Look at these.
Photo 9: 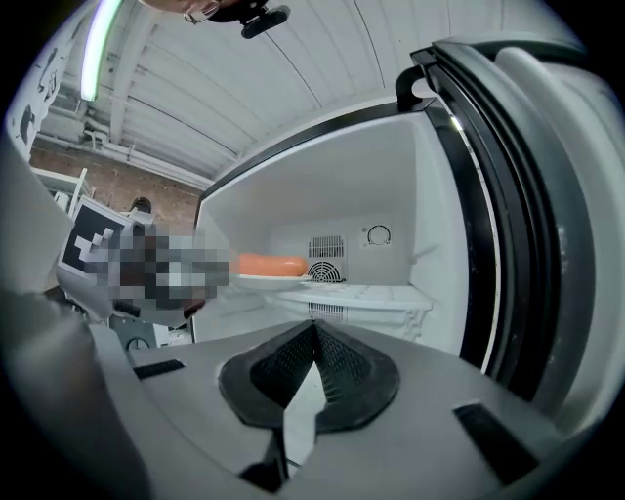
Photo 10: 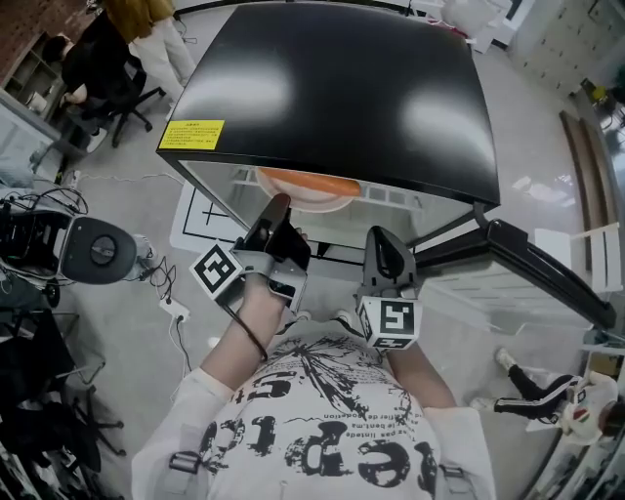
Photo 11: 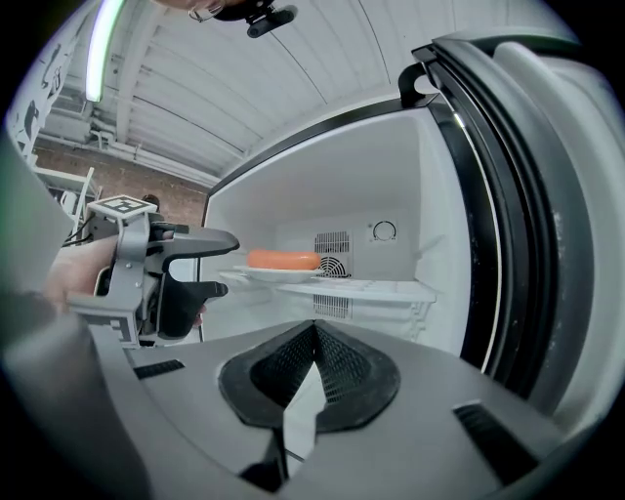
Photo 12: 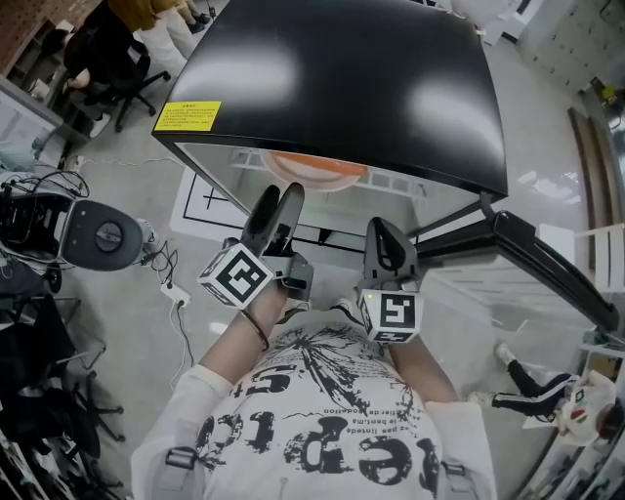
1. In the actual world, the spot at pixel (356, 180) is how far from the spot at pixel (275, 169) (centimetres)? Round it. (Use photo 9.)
10cm
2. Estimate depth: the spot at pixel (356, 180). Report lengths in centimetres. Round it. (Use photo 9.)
18cm
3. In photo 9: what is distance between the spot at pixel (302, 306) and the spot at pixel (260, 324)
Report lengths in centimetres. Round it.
13cm
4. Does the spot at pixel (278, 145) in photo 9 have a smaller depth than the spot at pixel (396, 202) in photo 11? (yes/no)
yes
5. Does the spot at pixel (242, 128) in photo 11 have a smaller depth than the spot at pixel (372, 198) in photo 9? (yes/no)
no
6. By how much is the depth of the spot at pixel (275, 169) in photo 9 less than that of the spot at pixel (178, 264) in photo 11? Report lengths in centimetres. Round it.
159cm
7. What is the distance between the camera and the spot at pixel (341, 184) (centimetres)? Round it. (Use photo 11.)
20cm
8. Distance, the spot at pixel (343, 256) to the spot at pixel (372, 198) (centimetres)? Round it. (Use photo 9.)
14cm
